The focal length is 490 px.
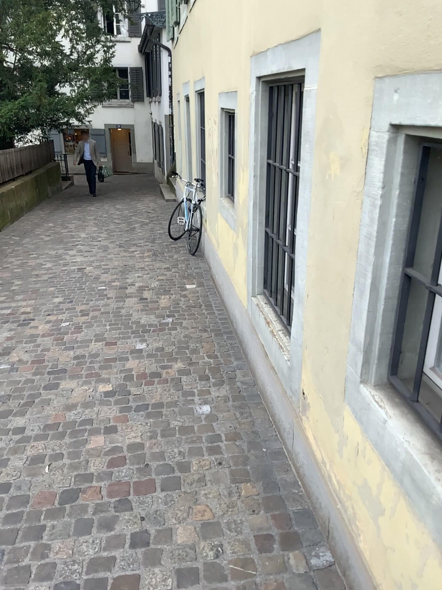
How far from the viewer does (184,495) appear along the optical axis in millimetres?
2145

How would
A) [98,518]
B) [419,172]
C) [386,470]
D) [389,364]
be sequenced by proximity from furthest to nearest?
[98,518] → [389,364] → [386,470] → [419,172]

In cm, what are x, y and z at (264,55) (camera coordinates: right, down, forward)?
(23, -120, 250)

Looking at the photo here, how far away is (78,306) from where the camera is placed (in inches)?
184

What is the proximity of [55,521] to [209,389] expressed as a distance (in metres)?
1.25

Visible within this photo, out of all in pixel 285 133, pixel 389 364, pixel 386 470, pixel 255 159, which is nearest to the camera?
pixel 386 470

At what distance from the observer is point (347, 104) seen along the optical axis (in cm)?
152

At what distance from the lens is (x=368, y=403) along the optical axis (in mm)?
1494

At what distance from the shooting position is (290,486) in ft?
7.17

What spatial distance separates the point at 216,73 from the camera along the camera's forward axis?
459cm

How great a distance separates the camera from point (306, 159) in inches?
75.2

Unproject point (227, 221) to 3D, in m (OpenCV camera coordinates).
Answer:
(0.07, -0.60, 4.31)

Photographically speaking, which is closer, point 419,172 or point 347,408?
point 419,172

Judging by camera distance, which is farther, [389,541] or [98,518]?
[98,518]

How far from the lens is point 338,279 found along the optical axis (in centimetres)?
170

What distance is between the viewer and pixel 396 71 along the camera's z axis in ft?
3.95

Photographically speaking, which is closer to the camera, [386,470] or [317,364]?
[386,470]

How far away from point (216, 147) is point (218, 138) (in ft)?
0.48

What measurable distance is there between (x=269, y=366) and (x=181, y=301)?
2022 mm

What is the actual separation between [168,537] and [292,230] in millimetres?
1378

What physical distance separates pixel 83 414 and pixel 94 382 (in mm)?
393

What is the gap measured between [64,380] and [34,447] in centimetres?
75

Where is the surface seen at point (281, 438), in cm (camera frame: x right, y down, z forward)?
(32, 78, 253)
